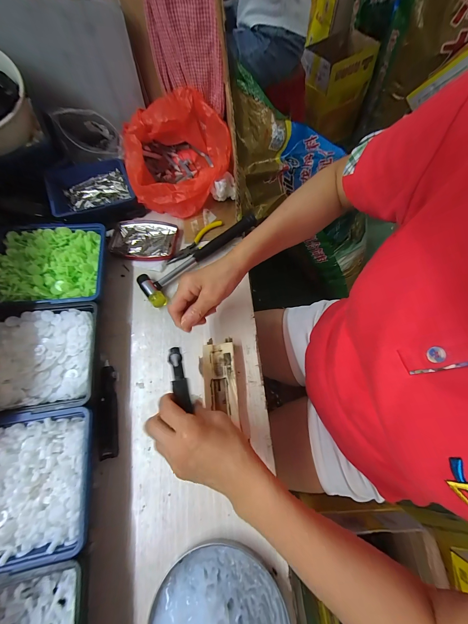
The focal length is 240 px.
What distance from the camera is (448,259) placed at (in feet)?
0.601

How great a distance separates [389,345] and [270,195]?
75.6cm

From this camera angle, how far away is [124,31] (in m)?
0.387

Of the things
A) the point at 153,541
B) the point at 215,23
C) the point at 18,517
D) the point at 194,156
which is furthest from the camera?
the point at 194,156

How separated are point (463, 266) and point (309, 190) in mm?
210

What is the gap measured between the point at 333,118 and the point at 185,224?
136.6 centimetres

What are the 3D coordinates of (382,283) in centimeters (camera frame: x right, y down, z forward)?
(14.3, -2.7, 22.9)

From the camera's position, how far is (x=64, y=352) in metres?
0.333

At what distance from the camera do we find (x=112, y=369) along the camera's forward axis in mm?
357

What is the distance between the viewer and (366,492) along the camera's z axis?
38.7cm

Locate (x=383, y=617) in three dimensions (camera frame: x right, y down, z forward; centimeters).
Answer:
(11.0, 22.6, 17.6)

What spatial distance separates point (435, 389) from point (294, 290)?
0.822 meters

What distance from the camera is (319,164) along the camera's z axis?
78.8cm

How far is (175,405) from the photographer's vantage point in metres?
0.240

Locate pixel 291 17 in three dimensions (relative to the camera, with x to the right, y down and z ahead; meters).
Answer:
(0.185, -0.951, 0.768)

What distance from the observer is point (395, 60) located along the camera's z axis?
1.072 meters

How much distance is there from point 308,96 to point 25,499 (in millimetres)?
1703

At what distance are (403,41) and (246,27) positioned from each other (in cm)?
74.4

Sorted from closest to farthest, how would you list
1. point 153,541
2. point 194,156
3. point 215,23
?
point 153,541 → point 215,23 → point 194,156

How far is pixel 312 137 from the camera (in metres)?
0.812

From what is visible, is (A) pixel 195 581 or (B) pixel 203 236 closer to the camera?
(A) pixel 195 581

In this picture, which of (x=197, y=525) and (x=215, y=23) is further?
(x=215, y=23)

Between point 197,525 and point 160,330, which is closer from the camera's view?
point 197,525
